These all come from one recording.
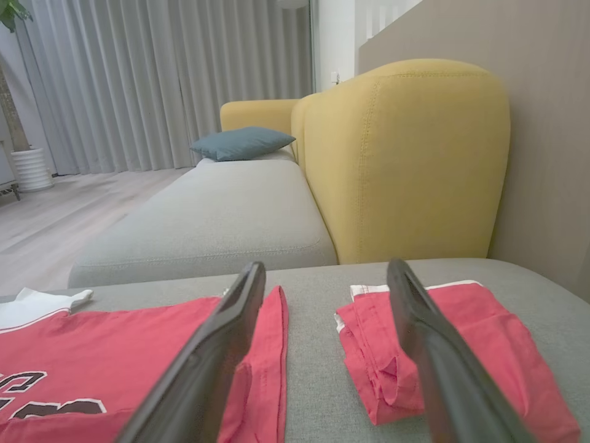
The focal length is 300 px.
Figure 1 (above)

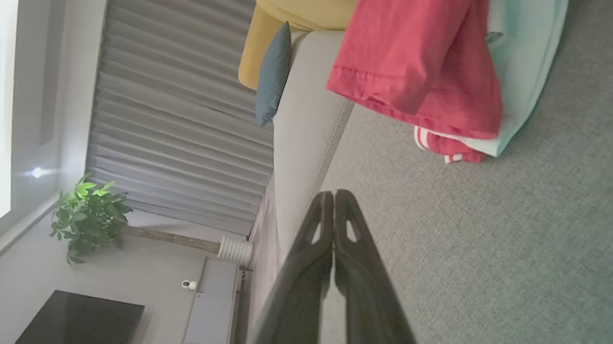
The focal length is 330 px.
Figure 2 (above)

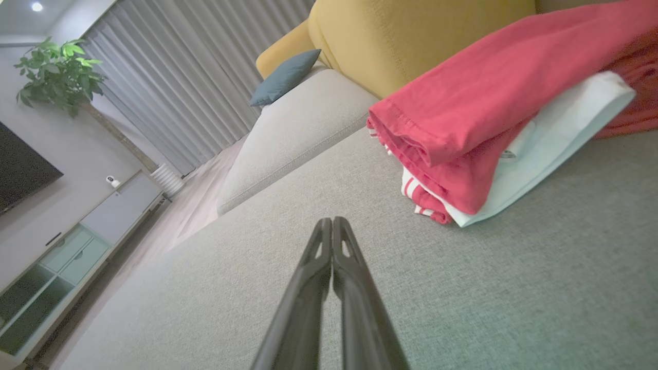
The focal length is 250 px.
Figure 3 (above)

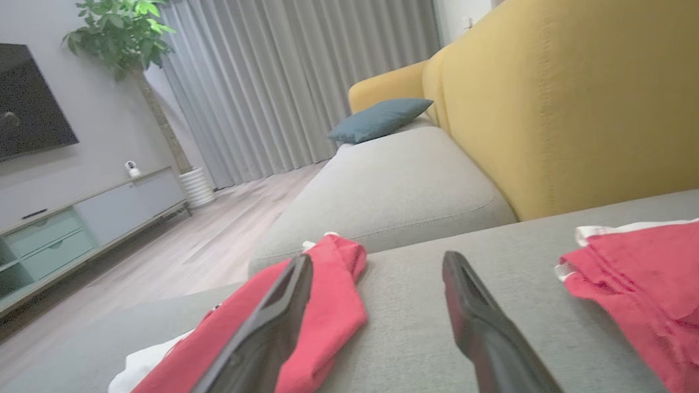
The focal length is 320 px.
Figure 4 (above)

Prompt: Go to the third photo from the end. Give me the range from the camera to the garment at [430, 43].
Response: 14.7 cm

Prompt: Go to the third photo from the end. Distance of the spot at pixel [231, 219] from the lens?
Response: 441.0 cm

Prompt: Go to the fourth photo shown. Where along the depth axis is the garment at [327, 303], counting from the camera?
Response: 28.2 cm

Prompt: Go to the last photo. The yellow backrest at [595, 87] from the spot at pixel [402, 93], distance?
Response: 240.4 cm

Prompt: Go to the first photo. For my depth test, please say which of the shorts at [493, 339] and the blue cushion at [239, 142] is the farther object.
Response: the blue cushion

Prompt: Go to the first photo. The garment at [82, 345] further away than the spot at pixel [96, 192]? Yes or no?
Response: no

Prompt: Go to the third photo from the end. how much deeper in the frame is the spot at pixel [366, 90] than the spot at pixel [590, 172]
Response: 8.1 cm

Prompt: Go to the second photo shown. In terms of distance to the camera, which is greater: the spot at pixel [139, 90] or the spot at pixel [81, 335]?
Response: the spot at pixel [139, 90]

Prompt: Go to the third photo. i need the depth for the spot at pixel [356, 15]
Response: 51.7 cm

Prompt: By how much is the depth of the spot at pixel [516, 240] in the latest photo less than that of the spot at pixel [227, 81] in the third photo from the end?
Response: 338.9 cm

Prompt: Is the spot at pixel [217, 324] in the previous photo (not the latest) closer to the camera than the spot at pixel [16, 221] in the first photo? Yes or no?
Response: yes

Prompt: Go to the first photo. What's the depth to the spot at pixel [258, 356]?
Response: 27.6 cm

